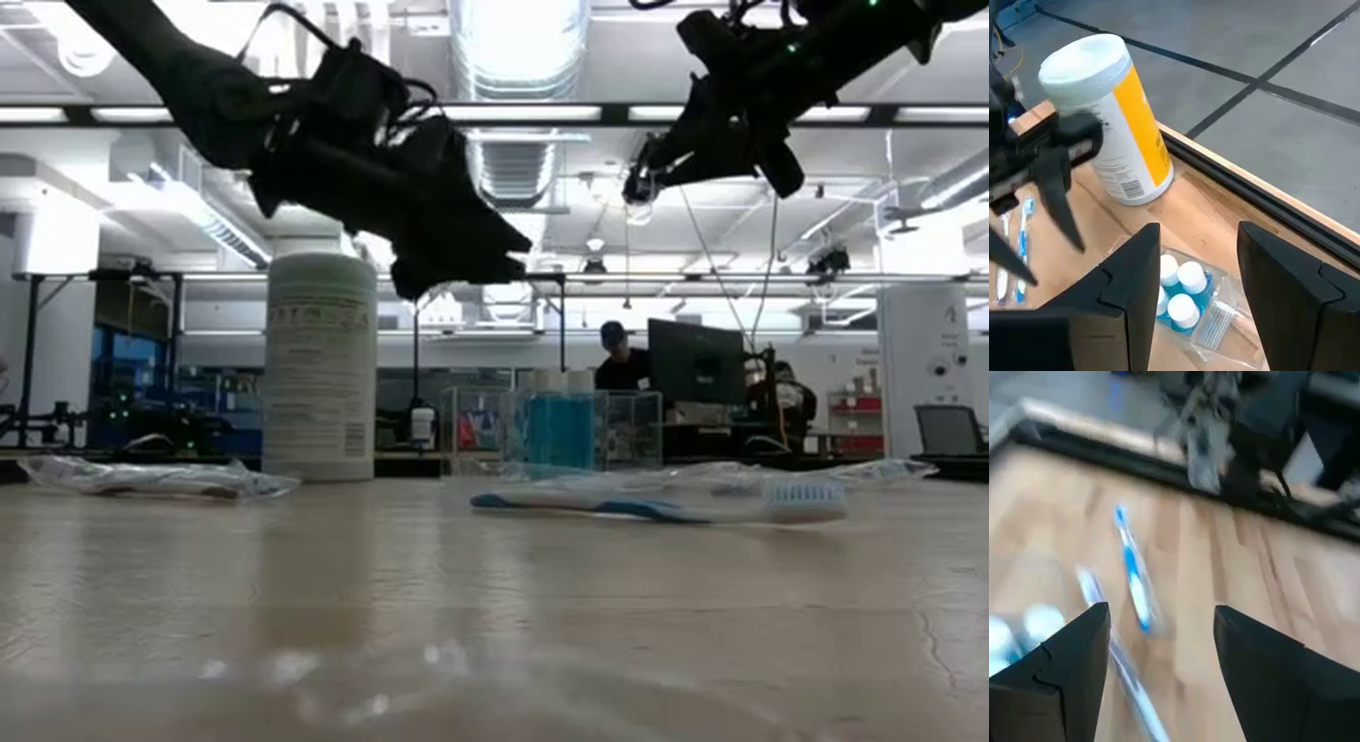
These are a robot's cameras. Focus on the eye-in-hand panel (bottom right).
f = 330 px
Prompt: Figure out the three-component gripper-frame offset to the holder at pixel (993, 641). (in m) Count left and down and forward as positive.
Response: [0.085, 0.047, 0.056]

